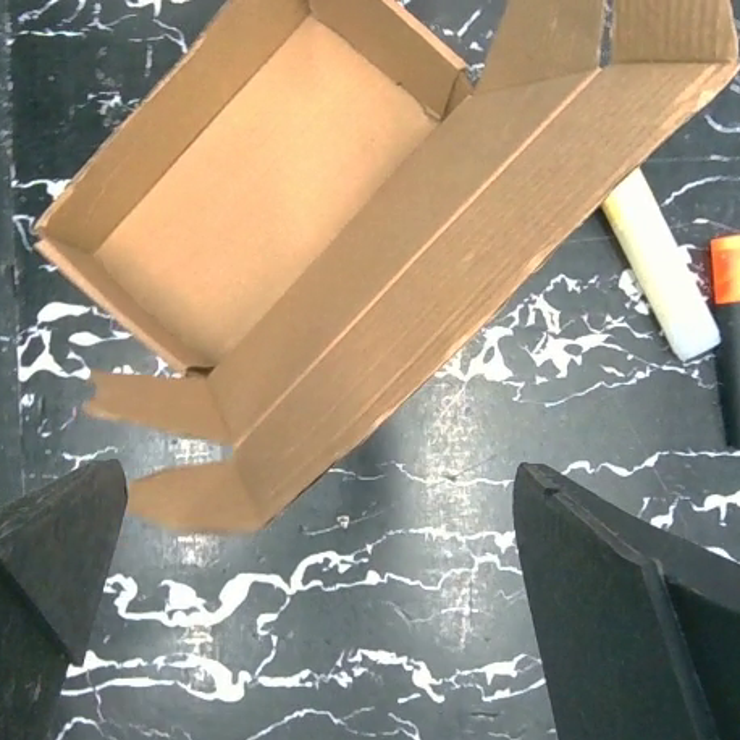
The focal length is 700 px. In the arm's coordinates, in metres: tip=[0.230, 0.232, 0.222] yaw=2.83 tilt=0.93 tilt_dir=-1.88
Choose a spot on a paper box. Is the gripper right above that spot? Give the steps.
Paper box: pixel (327, 197)
Where the gripper would land: (318, 469)
Offset right in the image ~ 0.000 m
Offset up in the image ~ 0.128 m
Image right, in the arm's axes = (cos(yaw), sin(yaw)) = (cos(2.83), sin(2.83)) = (-0.952, 0.307)
Image up, in the arm's axes = (-sin(yaw), cos(yaw)) = (-0.307, -0.952)
Move = offset right * image right + offset up * image up = 0.000 * (-0.952, 0.307) + 0.128 * (-0.307, -0.952) = (-0.039, -0.122) m
Goal = tip + move = (0.230, 0.232) + (-0.039, -0.122) = (0.191, 0.110) m
Length of the move = sqrt((-0.039)**2 + (-0.122)**2) = 0.128 m
Lined up (within 0.02 m)? 0.128 >= 0.02, so no
